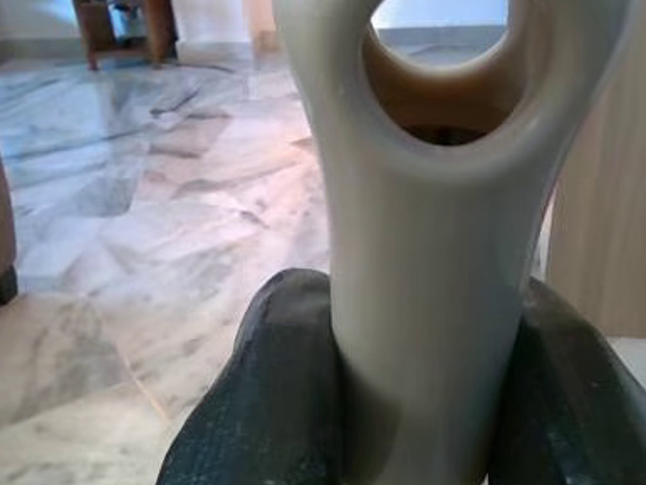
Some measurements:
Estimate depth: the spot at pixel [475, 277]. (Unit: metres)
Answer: 0.065 m
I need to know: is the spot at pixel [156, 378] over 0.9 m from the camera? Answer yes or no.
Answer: yes
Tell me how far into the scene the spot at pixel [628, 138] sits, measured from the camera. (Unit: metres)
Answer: 1.065 m
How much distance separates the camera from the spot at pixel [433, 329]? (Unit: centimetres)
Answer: 6.8 cm
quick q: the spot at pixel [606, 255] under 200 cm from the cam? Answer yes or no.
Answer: yes
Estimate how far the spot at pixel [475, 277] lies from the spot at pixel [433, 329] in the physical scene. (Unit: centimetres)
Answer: 0.7 cm
